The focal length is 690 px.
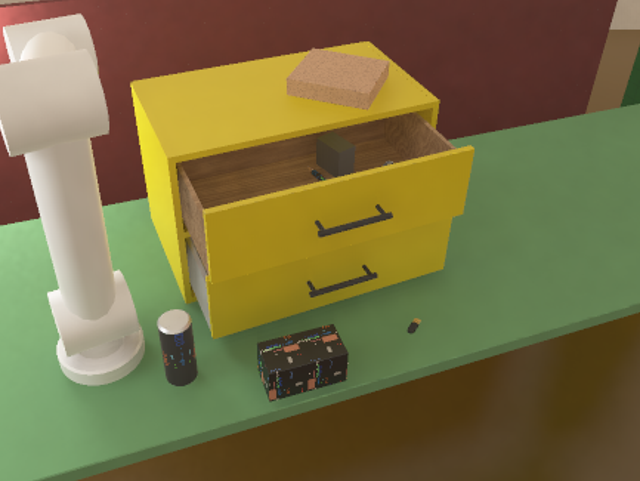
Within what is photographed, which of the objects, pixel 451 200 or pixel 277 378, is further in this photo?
pixel 451 200

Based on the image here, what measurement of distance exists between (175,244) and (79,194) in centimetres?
35.7

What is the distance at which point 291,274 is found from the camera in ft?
3.978

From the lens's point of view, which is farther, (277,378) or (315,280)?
(315,280)

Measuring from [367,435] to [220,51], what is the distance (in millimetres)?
1212

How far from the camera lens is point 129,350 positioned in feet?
3.869

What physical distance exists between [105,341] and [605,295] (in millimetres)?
931

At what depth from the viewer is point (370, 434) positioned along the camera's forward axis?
2.147 meters

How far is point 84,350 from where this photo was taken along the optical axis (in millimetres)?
1126

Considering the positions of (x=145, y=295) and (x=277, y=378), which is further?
(x=145, y=295)

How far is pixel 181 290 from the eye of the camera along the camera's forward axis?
1.334 m

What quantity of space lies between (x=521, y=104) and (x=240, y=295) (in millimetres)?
1423

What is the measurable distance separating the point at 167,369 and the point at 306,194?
368 millimetres

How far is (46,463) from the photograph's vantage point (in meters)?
1.054

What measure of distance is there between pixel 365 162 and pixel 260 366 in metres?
0.469

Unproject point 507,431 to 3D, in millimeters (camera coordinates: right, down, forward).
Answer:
(574, 582, 2167)

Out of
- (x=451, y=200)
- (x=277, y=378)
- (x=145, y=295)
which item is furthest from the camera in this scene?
(x=145, y=295)

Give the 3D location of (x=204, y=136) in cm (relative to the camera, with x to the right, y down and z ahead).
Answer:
(-19.4, -17.4, 115.4)

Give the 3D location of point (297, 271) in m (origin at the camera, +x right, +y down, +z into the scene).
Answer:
(-0.039, 0.054, 1.214)

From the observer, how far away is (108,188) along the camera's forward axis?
188.9 cm

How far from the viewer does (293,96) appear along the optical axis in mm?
1268

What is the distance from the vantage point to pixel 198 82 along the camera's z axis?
130.5 centimetres

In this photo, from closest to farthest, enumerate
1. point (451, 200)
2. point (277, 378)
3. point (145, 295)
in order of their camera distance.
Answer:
point (277, 378) < point (451, 200) < point (145, 295)
